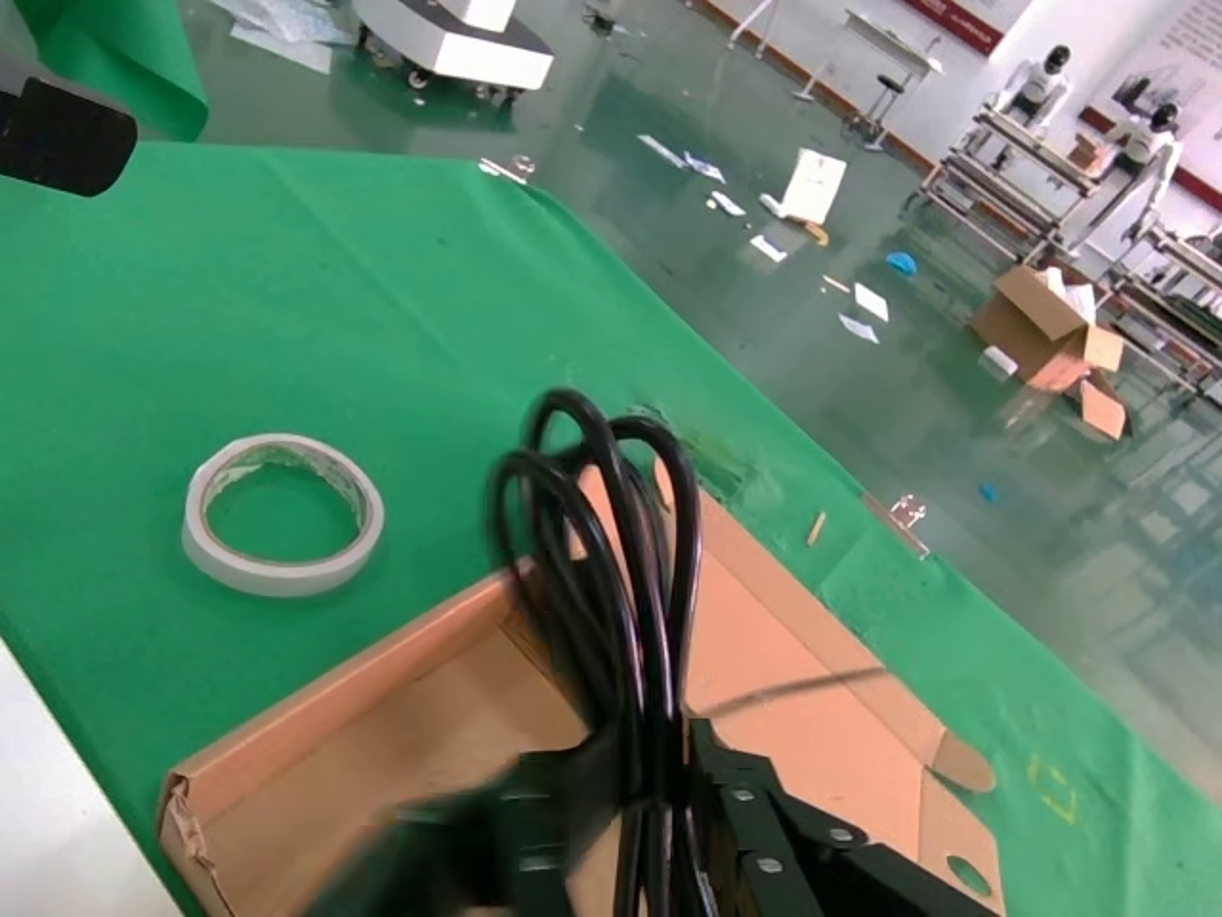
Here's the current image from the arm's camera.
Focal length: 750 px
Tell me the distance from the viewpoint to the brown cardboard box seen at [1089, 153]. About 518 cm.
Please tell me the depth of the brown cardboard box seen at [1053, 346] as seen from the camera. About 352 cm.
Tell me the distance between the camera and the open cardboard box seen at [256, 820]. About 27 cm.
